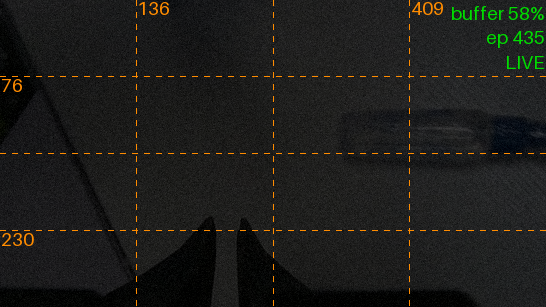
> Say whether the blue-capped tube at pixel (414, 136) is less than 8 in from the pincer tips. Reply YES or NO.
YES
